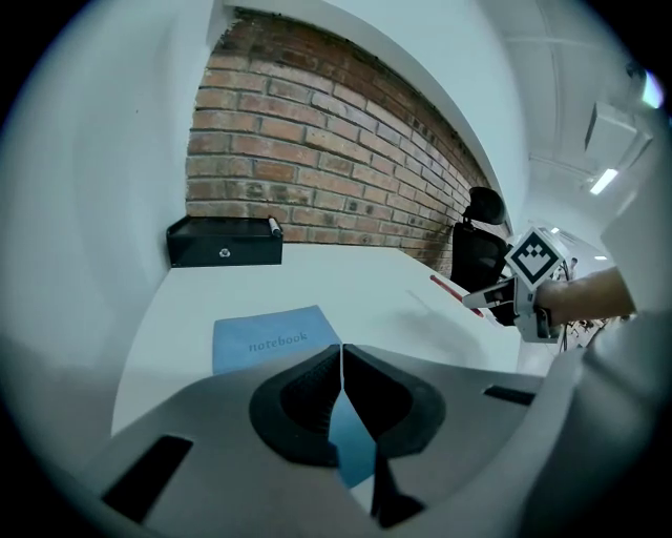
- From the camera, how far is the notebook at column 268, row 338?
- 17.2 centimeters
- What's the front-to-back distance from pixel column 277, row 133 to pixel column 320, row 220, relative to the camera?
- 17.9 centimeters
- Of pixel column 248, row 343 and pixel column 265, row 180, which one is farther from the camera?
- pixel column 265, row 180
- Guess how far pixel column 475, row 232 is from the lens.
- 71.0 centimeters
